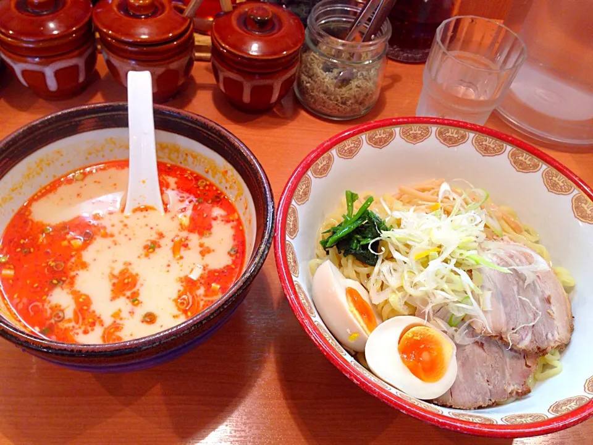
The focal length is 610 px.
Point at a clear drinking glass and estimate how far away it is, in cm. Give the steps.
Pixel: (469, 68)
Edges: (434, 115), (501, 24)
Apparent span = √((501 − 434)² + (115 − 24)²) = 113 px
Actual span ≈ 9.2 cm
Distance = focal length × actual span / apparent span = 610 × 9.2 / 113 = 49.7 cm
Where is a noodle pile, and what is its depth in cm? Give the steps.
Pixel: (428, 205)
Edges: (326, 218), (572, 279)
Apparent span = √((572 − 326)² + (279 − 218)²) = 253 px
Actual span ≈ 16.9 cm
Distance = focal length × actual span / apparent span = 610 × 16.9 / 253 = 40.7 cm
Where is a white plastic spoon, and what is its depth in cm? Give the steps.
Pixel: (142, 145)
Edges: (139, 71), (144, 206)
Apparent span = √((144 − 139)² + (206 − 71)²) = 135 px
Actual span ≈ 8.5 cm
Distance = focal length × actual span / apparent span = 610 × 8.5 / 135 = 38.4 cm
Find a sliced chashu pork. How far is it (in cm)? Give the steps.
Pixel: (525, 301)
Edges: (494, 241), (550, 349)
Apparent span = √((550 − 494)² + (349 − 241)²) = 122 px
Actual span ≈ 7.1 cm
Distance = focal length × actual span / apparent span = 610 × 7.1 / 122 = 35.5 cm
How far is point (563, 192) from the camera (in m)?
0.390
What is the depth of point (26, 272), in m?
0.350
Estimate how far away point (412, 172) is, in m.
0.431
